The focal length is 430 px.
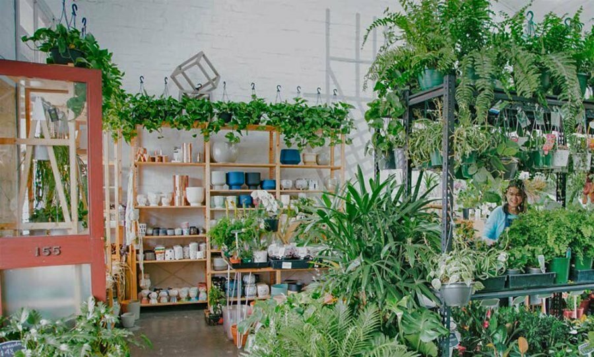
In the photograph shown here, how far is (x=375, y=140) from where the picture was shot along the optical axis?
2.66 m

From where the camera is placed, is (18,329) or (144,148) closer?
(18,329)

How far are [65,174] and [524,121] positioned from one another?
8.87 feet

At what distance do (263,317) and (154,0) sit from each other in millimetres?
4844

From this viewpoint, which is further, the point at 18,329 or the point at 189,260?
the point at 189,260

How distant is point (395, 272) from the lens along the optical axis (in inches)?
86.3

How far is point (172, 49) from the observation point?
5.79 metres

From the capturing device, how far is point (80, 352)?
7.58ft

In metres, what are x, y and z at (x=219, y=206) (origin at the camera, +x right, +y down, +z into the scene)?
(-0.97, 0.35, 5.44)

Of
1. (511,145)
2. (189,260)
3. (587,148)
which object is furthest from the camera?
(189,260)

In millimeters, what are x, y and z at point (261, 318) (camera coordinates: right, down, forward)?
(-203, 793, 2457)

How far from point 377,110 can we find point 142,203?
12.1 ft

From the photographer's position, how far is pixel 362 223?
2.31m

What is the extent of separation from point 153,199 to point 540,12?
6335mm

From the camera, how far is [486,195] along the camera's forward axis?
2.36 metres

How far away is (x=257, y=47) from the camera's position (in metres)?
6.07

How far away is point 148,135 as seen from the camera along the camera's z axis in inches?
225

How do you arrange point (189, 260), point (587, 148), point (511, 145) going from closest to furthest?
point (511, 145)
point (587, 148)
point (189, 260)

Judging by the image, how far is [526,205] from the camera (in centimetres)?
309

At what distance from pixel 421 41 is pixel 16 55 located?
2.86 meters

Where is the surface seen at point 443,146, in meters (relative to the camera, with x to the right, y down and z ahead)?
(0.71, -0.16, 2.12)

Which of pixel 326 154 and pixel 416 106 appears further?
pixel 326 154

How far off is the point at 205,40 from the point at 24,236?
411cm
